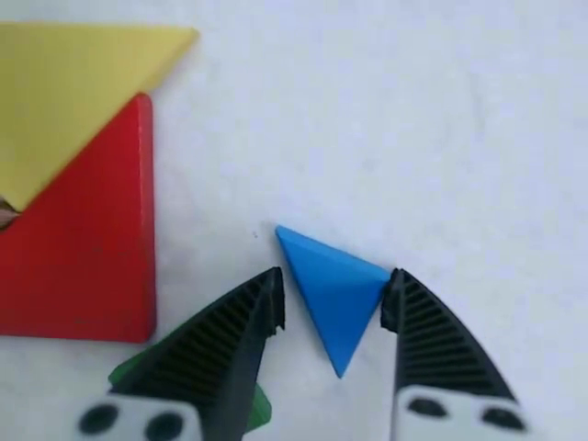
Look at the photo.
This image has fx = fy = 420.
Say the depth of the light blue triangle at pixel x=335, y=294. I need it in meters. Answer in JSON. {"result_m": 0.117}
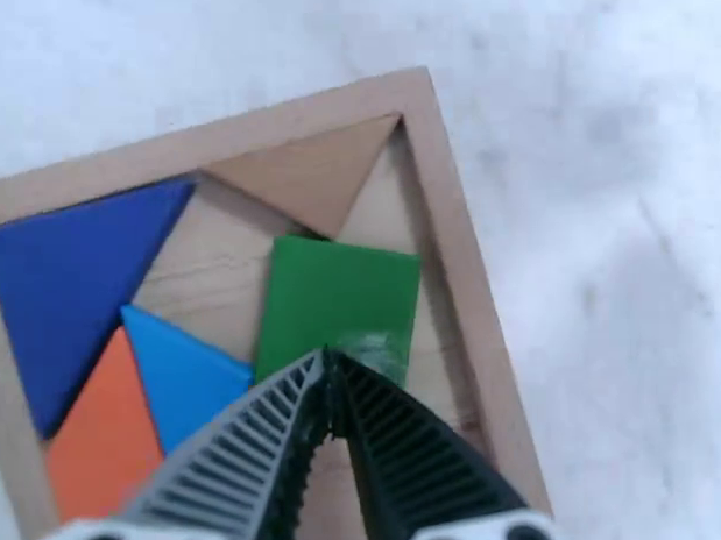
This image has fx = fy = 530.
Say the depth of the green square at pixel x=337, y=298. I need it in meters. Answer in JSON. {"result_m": 0.114}
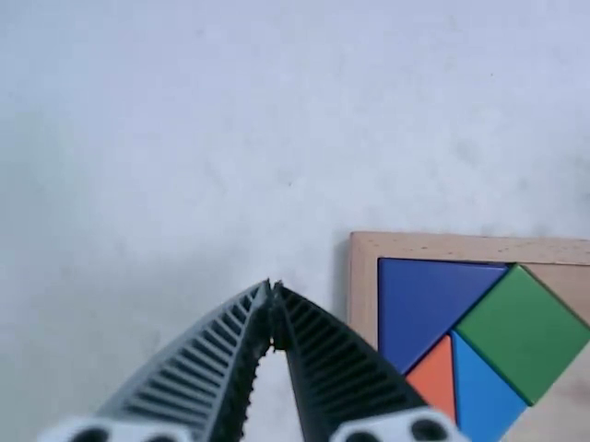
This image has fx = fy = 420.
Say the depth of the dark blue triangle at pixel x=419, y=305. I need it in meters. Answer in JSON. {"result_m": 0.137}
